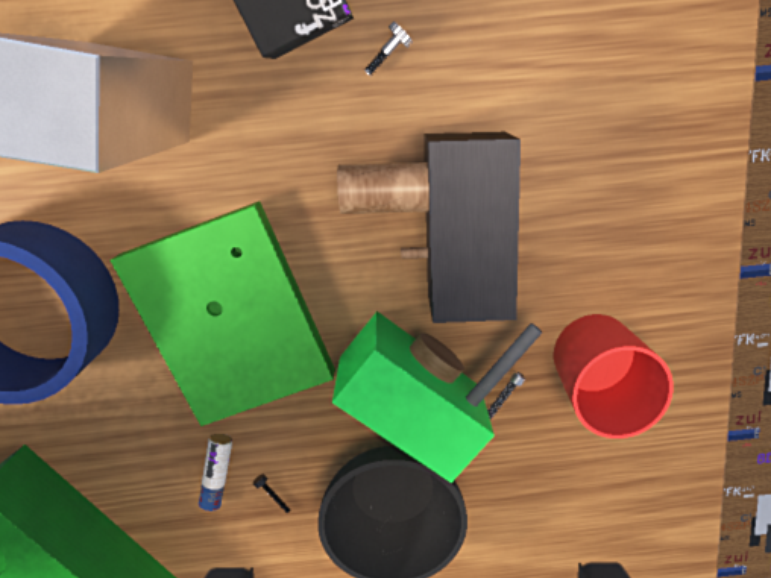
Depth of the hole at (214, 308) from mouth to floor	0.5 centimetres
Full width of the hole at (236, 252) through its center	0.6 centimetres
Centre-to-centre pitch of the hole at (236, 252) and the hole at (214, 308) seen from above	3.6 centimetres
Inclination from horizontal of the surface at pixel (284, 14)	0°
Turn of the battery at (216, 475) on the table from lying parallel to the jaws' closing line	76°
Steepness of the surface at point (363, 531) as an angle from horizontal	58°
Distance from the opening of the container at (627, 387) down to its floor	5.6 centimetres
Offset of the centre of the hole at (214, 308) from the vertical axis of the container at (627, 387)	23.0 centimetres
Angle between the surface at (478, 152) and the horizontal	0°
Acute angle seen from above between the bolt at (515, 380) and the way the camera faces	32°
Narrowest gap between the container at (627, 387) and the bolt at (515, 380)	2.0 centimetres
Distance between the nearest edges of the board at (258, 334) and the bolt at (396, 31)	9.2 centimetres
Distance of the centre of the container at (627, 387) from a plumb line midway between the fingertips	13.2 centimetres
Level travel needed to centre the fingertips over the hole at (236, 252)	9.3 centimetres
